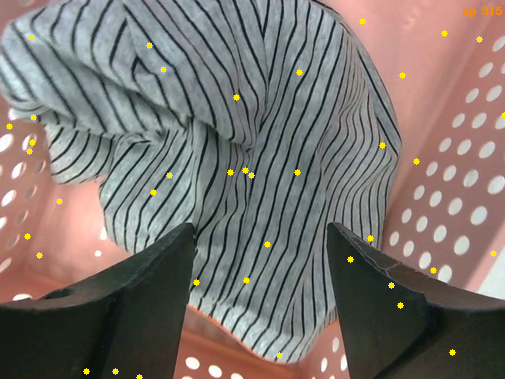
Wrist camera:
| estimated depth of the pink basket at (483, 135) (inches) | 6 |
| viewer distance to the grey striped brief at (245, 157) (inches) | 6 |
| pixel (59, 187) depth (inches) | 8 |
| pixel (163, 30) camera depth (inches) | 4 |
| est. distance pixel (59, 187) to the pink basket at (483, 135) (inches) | 9 |
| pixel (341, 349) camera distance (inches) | 8 |
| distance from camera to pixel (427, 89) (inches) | 8 |
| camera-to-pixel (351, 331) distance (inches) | 4 |
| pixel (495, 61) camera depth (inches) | 7 |
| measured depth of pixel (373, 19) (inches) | 8 |
